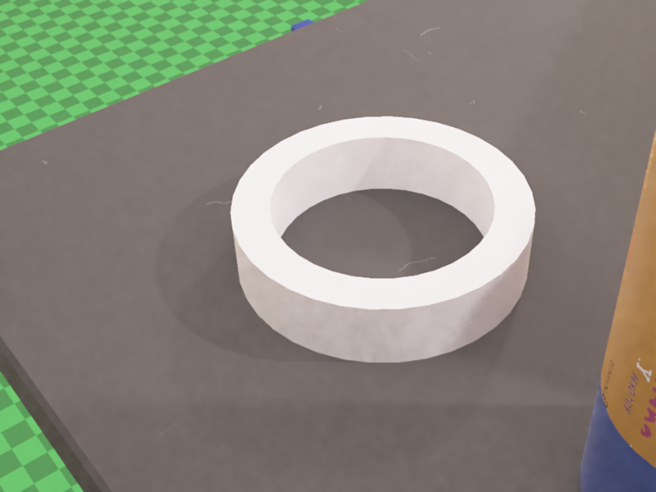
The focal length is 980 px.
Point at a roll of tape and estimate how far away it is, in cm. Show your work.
Pixel: (383, 305)
Edge pixels: (234, 239), (531, 239)
Size in pixels = 531 - 234 = 297 px
Actual size ≈ 9.6 cm
Distance = focal length · actual size / size in pixels = 980 · 9.6 / 297 = 31.7 cm
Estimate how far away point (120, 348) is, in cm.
31.8
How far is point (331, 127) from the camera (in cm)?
36.6
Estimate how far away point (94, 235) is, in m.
0.361
